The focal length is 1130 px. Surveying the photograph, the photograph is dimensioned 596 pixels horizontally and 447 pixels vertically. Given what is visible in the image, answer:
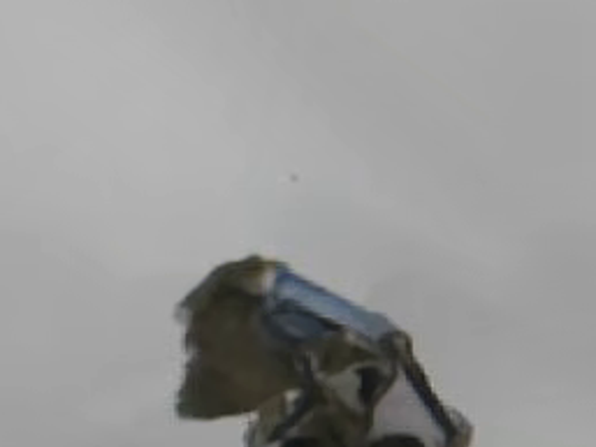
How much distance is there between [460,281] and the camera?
171 mm

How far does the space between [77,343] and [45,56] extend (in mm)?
44

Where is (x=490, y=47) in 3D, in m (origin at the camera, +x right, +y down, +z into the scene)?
(0.028, -0.026, 0.165)

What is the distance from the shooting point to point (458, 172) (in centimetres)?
16.9

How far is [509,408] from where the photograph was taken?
0.569 ft

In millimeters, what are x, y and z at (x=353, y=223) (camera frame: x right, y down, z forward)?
(8, 0, 171)

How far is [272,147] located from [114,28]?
29 mm

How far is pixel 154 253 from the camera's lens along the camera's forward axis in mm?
174

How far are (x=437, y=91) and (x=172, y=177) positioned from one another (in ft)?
0.136

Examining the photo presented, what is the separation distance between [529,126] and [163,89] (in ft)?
0.179

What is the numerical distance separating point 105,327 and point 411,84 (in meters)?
0.060

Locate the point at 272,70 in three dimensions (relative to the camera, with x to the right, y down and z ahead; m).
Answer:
(-0.004, -0.023, 0.168)

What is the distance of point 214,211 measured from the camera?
172mm

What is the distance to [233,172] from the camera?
17.1cm

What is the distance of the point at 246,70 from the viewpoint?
0.554 ft

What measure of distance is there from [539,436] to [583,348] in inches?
0.61

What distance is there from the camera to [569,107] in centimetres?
16.6

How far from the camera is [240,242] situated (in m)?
0.173
